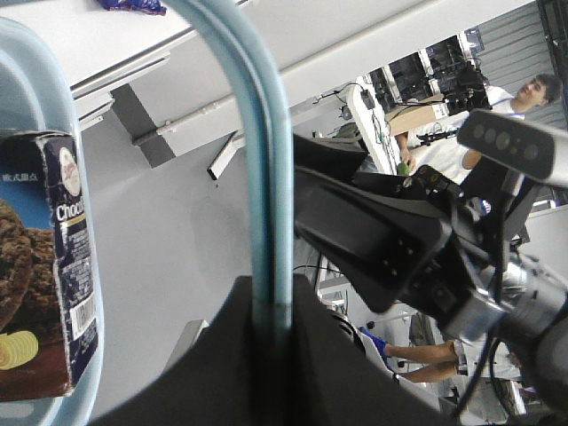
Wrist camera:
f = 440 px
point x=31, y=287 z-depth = 218 millimetres
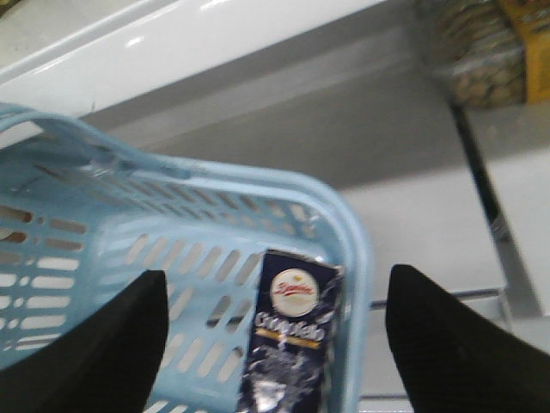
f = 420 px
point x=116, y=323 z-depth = 87 millimetres
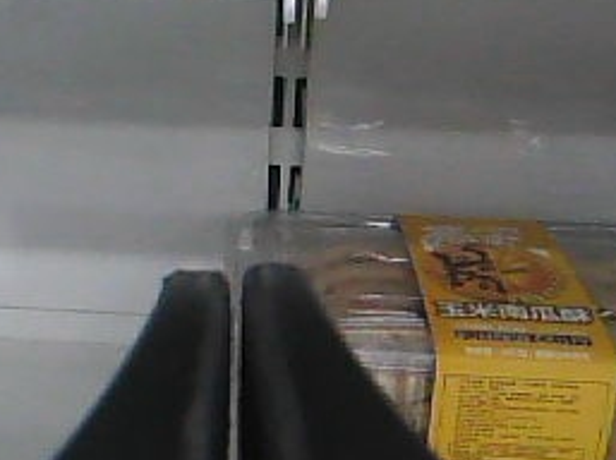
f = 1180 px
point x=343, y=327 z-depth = 517 millimetres
